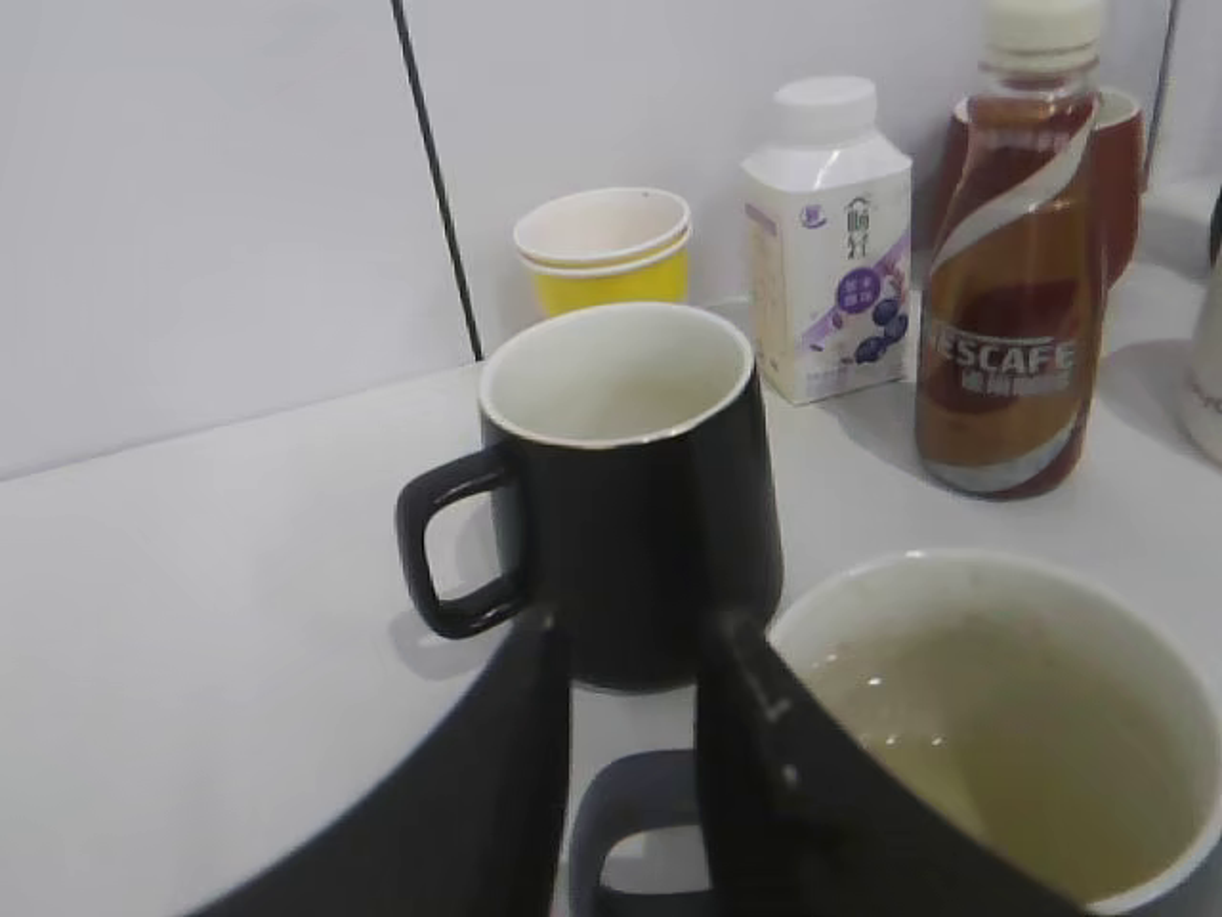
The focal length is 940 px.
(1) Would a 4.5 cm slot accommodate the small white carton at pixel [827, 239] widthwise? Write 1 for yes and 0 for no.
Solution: 0
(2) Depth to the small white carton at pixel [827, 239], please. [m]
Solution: From the viewpoint of this photo, the small white carton at pixel [827, 239] is 0.367 m away.
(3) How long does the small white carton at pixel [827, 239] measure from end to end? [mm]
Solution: Physically, the small white carton at pixel [827, 239] is about 129 mm in length.
